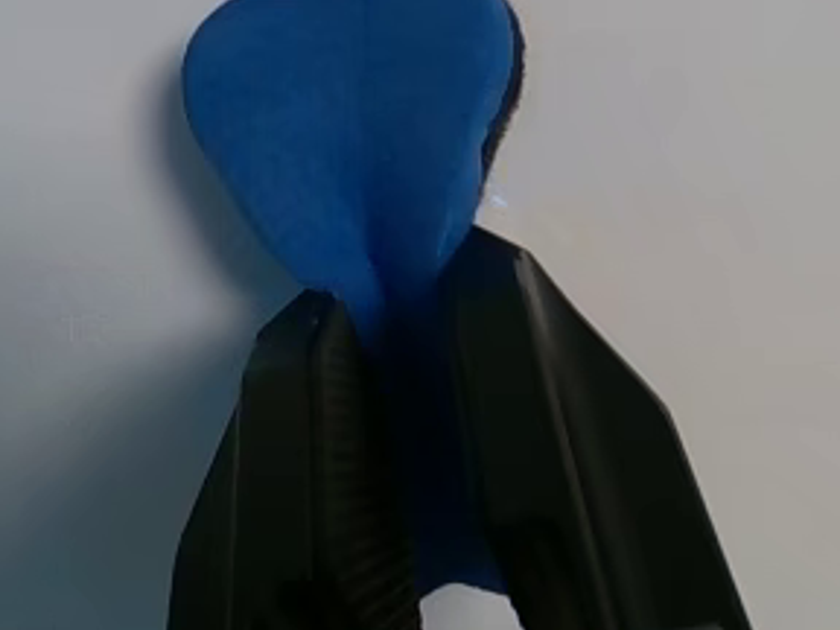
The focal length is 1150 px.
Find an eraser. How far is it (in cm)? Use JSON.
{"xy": [348, 103], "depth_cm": 13.0}
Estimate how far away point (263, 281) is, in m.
0.152
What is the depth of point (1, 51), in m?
0.150
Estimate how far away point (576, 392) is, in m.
0.096
